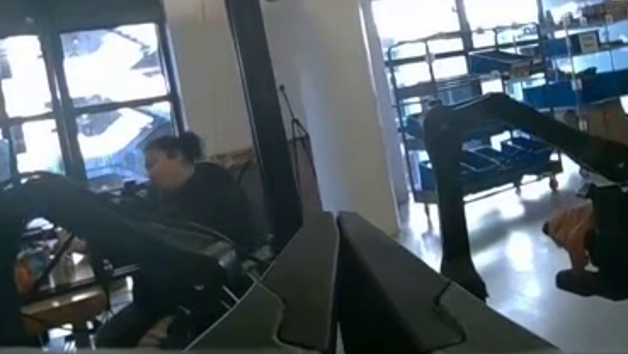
What is the range offset of the spot at (x=351, y=111) behind the spot at (x=371, y=227), in metres? Reply in plain English. Answer: The gap is 4.67 metres.
What is the range offset of the spot at (x=329, y=154) behind the spot at (x=324, y=322), in metres? Reply in plain English. Answer: The gap is 4.77 metres.
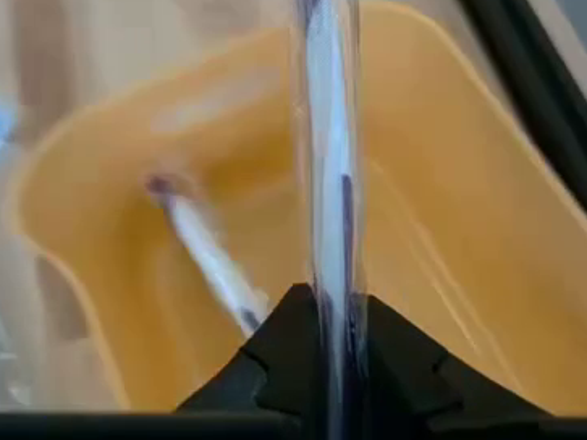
What is the range offset of the spot at (x=424, y=204) behind the spot at (x=266, y=322), in metres? Reply in plain English. Answer: The gap is 0.13 metres.
What is the range offset of the spot at (x=118, y=114) behind the spot at (x=354, y=342), in metres? Reply in plain English. Answer: The gap is 0.08 metres.
